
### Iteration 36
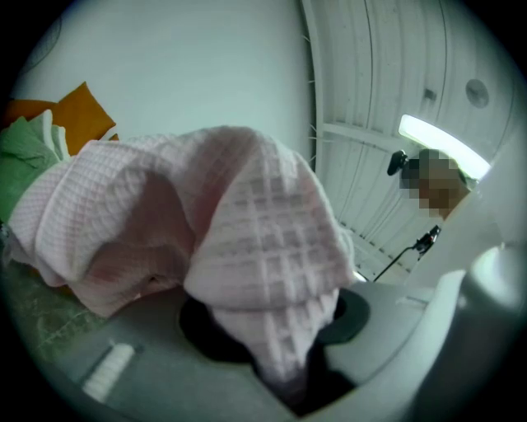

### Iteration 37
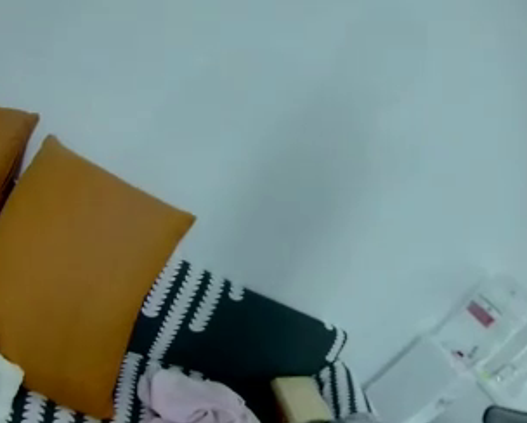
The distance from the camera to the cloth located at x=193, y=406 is 0.57 m.
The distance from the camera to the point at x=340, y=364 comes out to 0.98 m.
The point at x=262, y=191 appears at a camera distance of 0.85 m.
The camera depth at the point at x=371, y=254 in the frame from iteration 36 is 2.26 m.
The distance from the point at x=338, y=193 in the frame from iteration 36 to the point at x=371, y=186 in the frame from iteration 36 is 0.72 m.
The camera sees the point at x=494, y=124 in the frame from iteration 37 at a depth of 0.91 m.
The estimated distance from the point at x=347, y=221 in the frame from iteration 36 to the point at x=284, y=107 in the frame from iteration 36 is 2.63 m.
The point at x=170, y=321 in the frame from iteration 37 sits 0.79 m from the camera.
